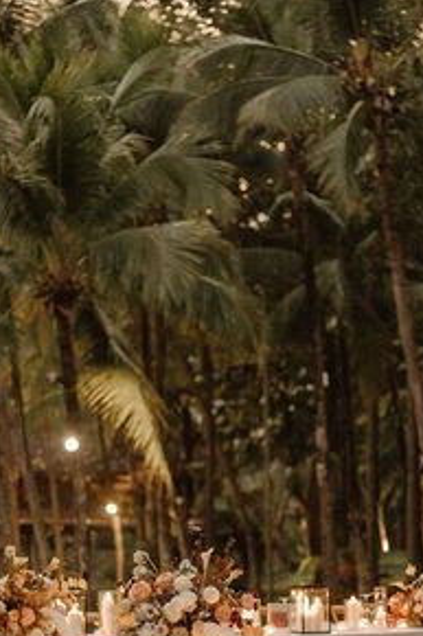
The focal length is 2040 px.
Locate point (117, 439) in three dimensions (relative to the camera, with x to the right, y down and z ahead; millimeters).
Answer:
(-1709, 2203, 36970)

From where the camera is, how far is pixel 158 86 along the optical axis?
2582cm

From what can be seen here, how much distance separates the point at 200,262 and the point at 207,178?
42.4 inches

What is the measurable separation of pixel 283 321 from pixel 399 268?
24.7ft

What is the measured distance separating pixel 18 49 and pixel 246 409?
14.7 m

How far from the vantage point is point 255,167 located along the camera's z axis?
29.9 metres

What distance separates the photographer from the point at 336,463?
113 feet

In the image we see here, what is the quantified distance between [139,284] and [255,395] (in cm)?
1361

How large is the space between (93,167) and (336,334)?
1306 centimetres

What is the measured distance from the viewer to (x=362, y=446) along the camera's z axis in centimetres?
4416

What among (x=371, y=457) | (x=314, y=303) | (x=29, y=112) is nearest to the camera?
(x=29, y=112)

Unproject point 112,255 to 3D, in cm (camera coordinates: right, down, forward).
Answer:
(-110, -70, 2298)

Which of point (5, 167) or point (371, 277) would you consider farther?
point (371, 277)

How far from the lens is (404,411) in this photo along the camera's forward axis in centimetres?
3828

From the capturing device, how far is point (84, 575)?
2147 cm

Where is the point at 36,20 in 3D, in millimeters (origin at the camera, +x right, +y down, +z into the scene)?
(-2229, -3766, 26296)

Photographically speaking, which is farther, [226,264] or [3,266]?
[226,264]

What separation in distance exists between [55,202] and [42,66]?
154 cm

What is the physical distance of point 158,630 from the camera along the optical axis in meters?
8.09

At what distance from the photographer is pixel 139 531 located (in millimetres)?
37756

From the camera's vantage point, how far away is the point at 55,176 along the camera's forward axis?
21.6 meters

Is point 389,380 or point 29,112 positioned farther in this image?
point 389,380

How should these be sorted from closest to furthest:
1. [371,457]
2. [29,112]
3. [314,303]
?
[29,112], [314,303], [371,457]
